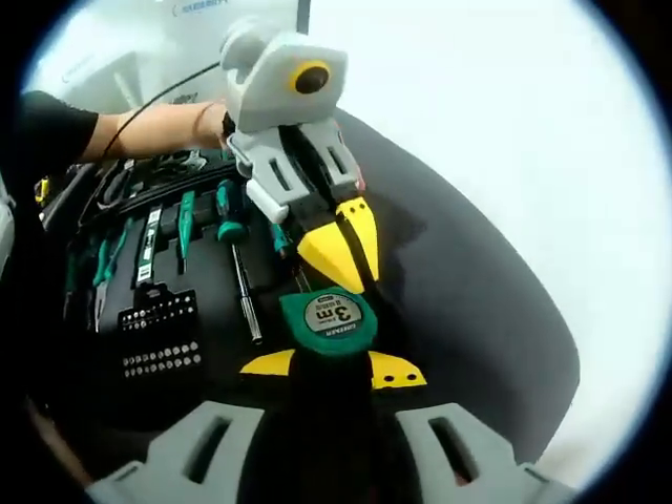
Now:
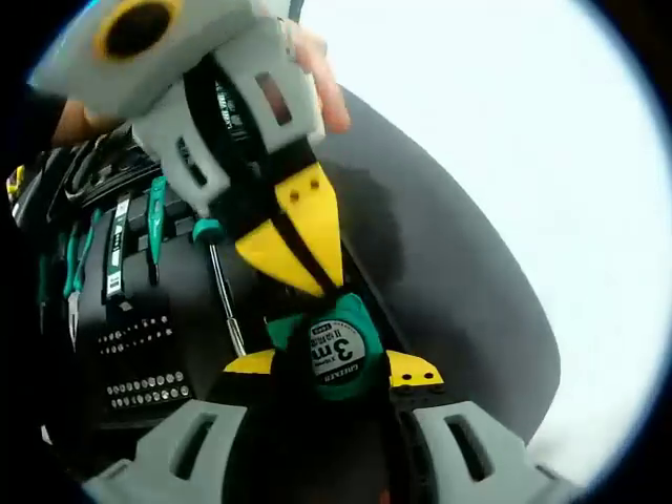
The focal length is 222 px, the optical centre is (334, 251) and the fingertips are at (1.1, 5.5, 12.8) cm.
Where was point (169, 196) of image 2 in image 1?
[197, 208]
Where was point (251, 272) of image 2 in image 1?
[266, 264]
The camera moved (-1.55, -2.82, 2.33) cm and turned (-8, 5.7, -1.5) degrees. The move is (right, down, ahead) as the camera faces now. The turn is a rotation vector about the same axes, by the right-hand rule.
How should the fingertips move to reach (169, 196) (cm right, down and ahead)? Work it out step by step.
Match in image 1: (197, 208)
Lens distortion: too large to triangulate
Estimated depth ~ 15.4 cm
Right of the camera ~ -14.8 cm
Down from the camera ~ -4.9 cm
Offset = (right, down, depth) - fingertips = (-14.8, -4.9, 15.4) - (1.1, 5.5, 12.8) = (-15.9, -10.4, 2.6) cm
If I closed now, would that point be between the fingertips? no
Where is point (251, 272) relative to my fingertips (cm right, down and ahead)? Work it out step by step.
Match in image 1: (266, 264)
Lens distortion: small
With the camera's turn undone = (266, 264) rotated by (8, -5.7, 1.5) degrees = (241, 231)
Shift in y = 231 - 272 = -41 px
Pixels from centre = 231 - 251 = -20 px
Depth = (focal length * move down - pixels from centre * move ahead) / shift = (222 * (-2.82) - (-20) * 2.33) / (-41) = (-626.04 - (-46.6)) / (-41) = -579.44 / (-41) = 14.1 cm
Right of the camera ~ -5.6 cm
Down from the camera ~ 1.4 cm
Offset = (right, down, depth) - fingertips = (-5.6, 1.4, 14.1) - (1.1, 5.5, 12.8) = (-6.7, -4.1, 1.3) cm
If I closed now, would that point be between the fingertips? no
